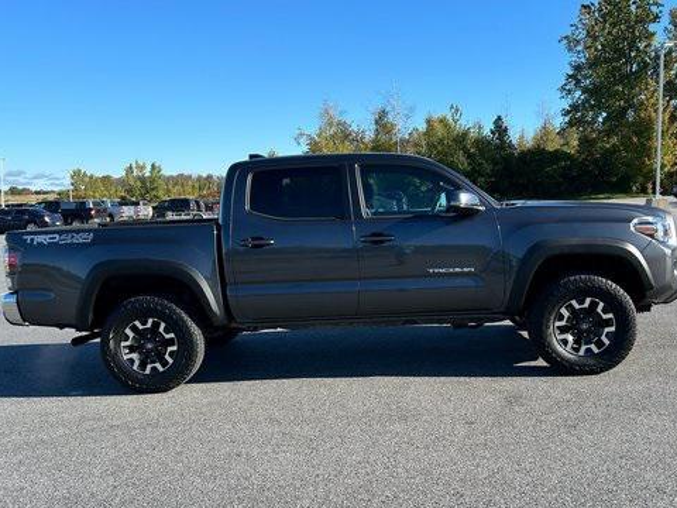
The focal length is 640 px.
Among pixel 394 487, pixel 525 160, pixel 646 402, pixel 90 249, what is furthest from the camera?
pixel 525 160

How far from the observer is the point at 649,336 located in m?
6.53

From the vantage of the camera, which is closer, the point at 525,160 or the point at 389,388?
the point at 389,388

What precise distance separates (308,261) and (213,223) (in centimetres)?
89

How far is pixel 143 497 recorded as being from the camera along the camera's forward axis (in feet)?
11.9

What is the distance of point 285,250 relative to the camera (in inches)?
210

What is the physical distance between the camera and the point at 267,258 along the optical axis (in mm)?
5354

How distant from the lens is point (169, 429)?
464 centimetres

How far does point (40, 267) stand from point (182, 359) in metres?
1.46

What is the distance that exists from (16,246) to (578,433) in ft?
15.6

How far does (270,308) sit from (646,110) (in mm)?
46111

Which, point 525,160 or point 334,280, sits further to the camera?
point 525,160

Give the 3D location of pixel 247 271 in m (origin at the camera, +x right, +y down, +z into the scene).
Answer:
(-0.76, 0.15, 5.38)

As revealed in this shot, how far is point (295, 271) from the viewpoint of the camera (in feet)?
17.6

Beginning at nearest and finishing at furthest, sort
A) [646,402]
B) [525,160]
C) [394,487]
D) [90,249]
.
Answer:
[394,487]
[646,402]
[90,249]
[525,160]

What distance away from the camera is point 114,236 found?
545 centimetres

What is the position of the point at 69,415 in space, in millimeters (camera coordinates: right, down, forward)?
(-2099, 1262, 5042)

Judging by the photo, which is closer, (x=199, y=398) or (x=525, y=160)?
(x=199, y=398)

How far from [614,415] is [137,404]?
3.67 metres

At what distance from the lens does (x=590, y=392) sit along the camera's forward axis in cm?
492

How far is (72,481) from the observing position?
152 inches

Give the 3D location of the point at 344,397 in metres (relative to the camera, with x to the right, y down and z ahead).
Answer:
(0.05, 1.14, 5.10)

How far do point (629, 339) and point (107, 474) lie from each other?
4.10m
